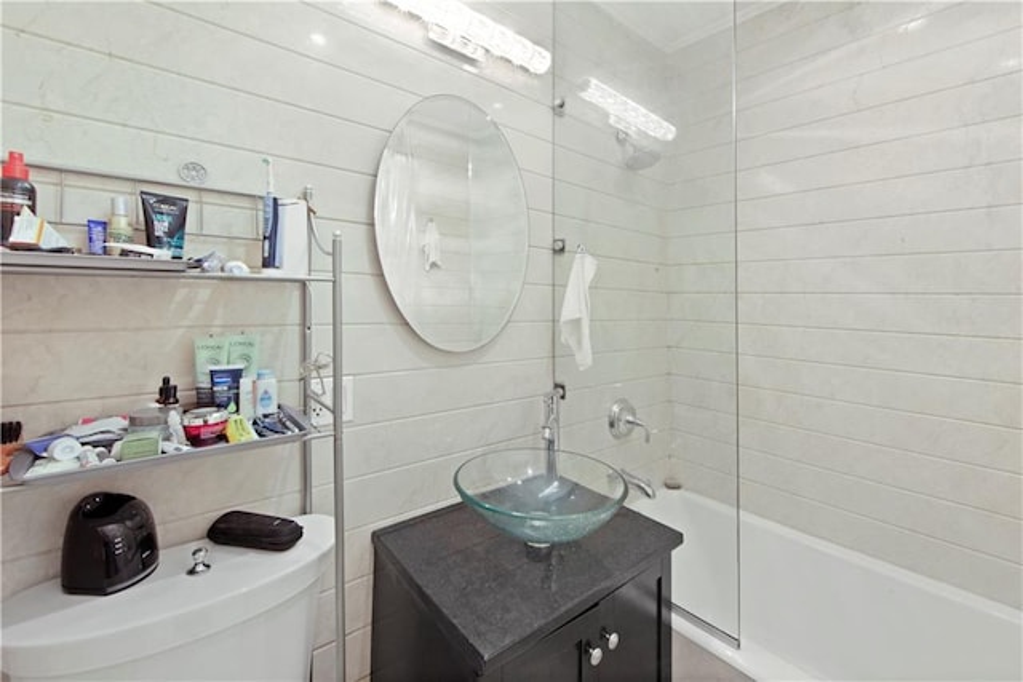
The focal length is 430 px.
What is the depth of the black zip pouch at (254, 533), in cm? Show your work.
Opposite edges: (210, 524), (302, 537)
Physical size ~ 19.3 cm
Size in the image = sqrt((302 - 210)**2 + (537 - 524)**2) = 93 px
Depth = focal length * physical size / size in the image = 430 * 19.3 / 93 = 89.2 cm
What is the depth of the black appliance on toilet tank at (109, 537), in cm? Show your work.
Opposite edges: (108, 491), (108, 595)
Physical size ~ 17.8 cm
Size in the image = 595 - 491 = 104 px
Depth = focal length * physical size / size in the image = 430 * 17.8 / 104 = 73.6 cm
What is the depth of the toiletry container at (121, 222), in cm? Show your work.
Opposite edges: (122, 196), (118, 255)
Physical size ~ 10.4 cm
Size in the image = sqrt((122 - 118)**2 + (255 - 196)**2) = 59 px
Depth = focal length * physical size / size in the image = 430 * 10.4 / 59 = 75.8 cm
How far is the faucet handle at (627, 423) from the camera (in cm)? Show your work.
Opposite edges: (608, 429), (651, 429)
Physical size ~ 18.7 cm
Size in the image = 651 - 608 = 43 px
Depth = focal length * physical size / size in the image = 430 * 18.7 / 43 = 187.0 cm
